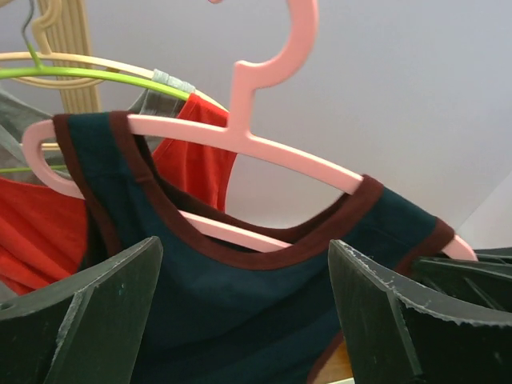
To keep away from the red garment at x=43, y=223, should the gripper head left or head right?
right
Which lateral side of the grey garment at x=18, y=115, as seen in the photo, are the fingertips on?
right
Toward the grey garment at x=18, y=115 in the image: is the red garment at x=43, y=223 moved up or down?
up
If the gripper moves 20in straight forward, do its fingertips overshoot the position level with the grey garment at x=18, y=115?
Yes.
